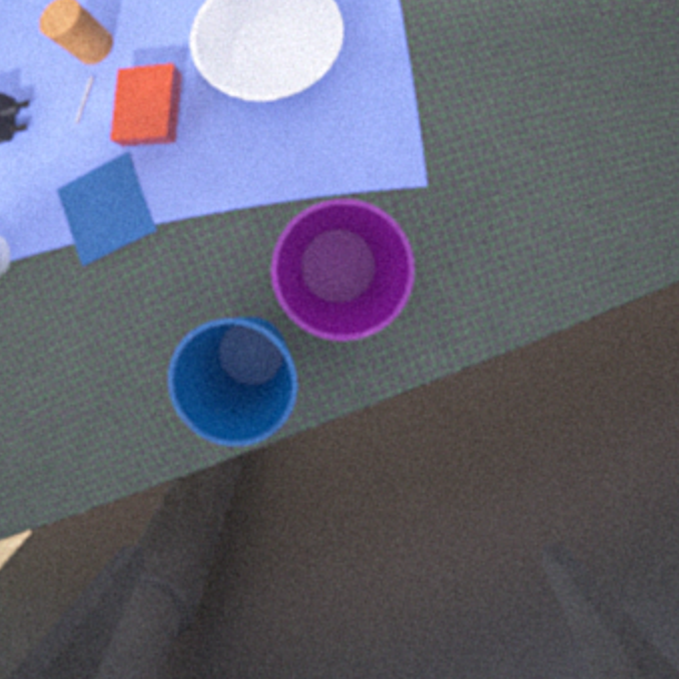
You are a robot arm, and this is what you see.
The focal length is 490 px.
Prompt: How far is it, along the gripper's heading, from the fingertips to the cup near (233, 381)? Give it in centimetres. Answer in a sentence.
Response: Along where the gripper points, the separation between its tips and the cup near (233, 381) is 28.8 cm.

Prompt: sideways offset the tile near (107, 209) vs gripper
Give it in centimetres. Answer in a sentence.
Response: Seen from the wrist camera, the tile near (107, 209) is offset from the fingertips by 19.1 cm left.

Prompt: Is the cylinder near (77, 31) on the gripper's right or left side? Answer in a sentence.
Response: To grasp the cylinder near (77, 31), the jaws have to slide left.

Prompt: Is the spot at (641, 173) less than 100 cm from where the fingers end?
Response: Yes

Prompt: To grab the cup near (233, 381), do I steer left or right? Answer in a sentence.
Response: In the photo, the cup near (233, 381) is found to the left of the gripper.

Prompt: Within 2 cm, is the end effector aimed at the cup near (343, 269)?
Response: No

